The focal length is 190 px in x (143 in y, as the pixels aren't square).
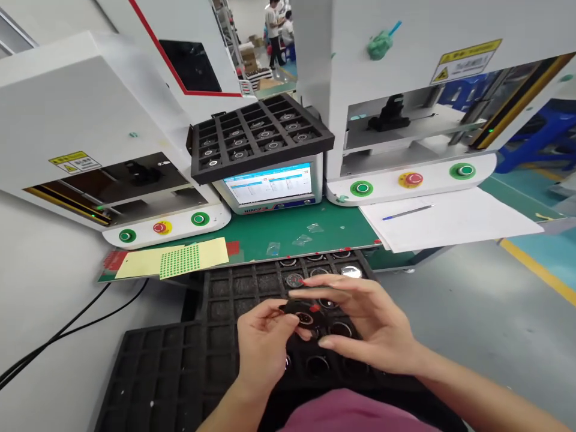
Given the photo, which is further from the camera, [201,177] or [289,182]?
[289,182]

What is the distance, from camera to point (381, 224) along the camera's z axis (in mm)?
543

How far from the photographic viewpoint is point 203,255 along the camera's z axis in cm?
52.9

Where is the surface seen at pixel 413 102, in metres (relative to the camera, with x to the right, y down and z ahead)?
(0.374, -0.457, 0.645)

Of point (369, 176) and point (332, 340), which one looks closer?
point (332, 340)

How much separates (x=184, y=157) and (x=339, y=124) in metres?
0.35

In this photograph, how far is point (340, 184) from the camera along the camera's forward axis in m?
0.56

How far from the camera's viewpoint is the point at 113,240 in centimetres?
55.0

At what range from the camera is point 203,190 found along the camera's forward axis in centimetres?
50.0

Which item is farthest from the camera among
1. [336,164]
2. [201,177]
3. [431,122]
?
[431,122]

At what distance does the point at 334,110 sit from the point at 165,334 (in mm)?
912

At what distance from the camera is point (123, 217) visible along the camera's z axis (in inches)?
22.55

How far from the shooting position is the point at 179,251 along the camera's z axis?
1.798ft

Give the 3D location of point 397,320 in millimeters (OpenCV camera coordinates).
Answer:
(95, 123, 185)

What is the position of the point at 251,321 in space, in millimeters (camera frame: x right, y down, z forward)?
(-42, 159, 214)

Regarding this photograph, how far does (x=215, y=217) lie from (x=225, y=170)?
9.26 inches

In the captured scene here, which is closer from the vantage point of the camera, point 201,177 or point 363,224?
point 201,177

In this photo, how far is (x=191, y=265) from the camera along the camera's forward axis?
0.51m

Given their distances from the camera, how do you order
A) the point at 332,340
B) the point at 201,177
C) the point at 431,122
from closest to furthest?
1. the point at 332,340
2. the point at 201,177
3. the point at 431,122

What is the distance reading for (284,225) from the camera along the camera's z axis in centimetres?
58.1

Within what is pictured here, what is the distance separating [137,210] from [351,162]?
72.7cm

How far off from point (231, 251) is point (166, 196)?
0.34 m

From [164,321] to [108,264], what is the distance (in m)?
0.46
